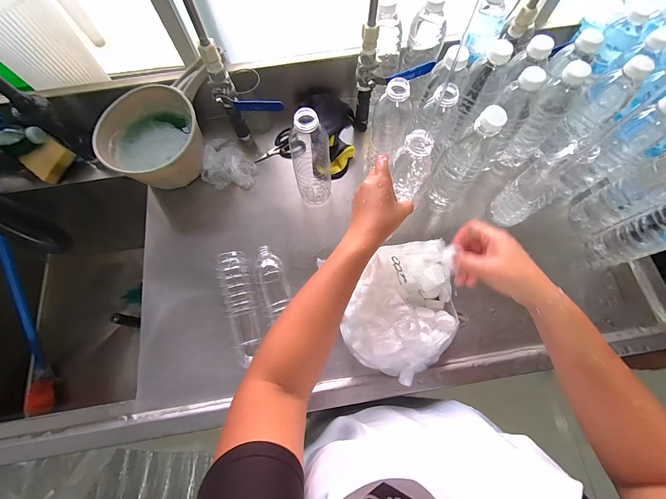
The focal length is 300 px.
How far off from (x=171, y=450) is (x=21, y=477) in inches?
12.92

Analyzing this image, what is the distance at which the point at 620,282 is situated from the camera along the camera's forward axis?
1.731 ft

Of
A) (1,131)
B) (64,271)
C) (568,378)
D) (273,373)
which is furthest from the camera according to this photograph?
(64,271)

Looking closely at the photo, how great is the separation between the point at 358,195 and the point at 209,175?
1.141ft

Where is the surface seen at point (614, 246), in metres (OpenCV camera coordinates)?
(0.482, -0.006, 0.517)

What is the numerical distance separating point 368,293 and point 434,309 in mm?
131

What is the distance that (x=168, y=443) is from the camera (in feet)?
2.913

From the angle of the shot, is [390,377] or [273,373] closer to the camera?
[273,373]

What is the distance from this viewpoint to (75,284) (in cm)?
86.8

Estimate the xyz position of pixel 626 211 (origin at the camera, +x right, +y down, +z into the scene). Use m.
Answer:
(0.470, -0.061, 0.483)

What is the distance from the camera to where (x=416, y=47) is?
529 mm

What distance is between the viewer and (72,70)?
593 millimetres

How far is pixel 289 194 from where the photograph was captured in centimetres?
61.5

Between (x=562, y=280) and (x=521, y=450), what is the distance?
0.370 metres

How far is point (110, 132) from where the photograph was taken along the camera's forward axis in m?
0.558

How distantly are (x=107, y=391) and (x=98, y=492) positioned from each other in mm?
246

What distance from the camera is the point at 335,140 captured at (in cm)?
61.4

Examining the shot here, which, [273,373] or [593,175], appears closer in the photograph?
[273,373]

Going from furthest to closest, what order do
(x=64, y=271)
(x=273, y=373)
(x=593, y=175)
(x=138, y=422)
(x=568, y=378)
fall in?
(x=64, y=271)
(x=593, y=175)
(x=138, y=422)
(x=568, y=378)
(x=273, y=373)

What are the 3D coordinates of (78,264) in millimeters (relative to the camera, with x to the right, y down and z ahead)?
(-740, 44, 877)

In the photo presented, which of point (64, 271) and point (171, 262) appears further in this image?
point (64, 271)

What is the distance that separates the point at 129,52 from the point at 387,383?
0.809m

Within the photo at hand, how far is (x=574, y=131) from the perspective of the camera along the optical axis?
51.9 cm
